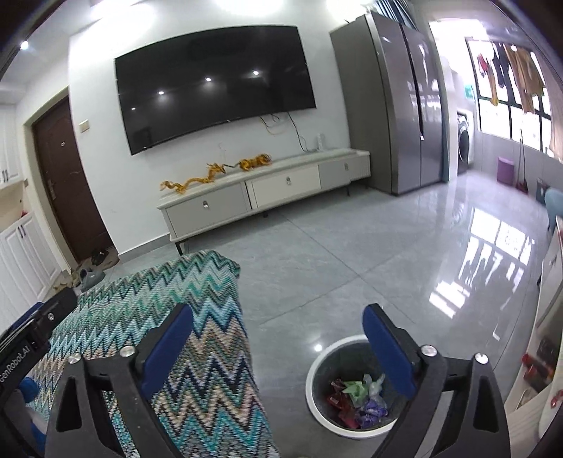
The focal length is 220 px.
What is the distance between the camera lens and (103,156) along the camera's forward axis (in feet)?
3.840

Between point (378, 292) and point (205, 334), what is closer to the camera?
point (205, 334)

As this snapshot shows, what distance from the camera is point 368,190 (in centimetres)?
193.9

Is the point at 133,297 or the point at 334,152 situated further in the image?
the point at 334,152

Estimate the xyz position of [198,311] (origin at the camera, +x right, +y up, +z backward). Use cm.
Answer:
(-13.2, -10.9, -33.1)

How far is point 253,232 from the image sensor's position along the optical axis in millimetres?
1595

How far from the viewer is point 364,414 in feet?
1.297

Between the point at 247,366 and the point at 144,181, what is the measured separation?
167.2 cm

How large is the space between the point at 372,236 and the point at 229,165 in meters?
1.205

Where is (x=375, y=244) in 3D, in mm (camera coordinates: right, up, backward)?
(585, 8, -1204)

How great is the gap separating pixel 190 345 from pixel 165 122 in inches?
62.31

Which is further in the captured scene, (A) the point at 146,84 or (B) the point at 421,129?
(B) the point at 421,129

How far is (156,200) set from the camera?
1.521 metres

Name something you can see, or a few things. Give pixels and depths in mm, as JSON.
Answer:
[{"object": "grey refrigerator", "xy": [397, 116], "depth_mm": 1335}, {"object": "zigzag rug", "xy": [197, 338], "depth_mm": 283}]

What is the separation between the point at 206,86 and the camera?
4.024ft

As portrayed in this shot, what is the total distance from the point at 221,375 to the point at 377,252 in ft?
3.667

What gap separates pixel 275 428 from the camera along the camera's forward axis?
488 millimetres

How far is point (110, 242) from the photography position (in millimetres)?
1940
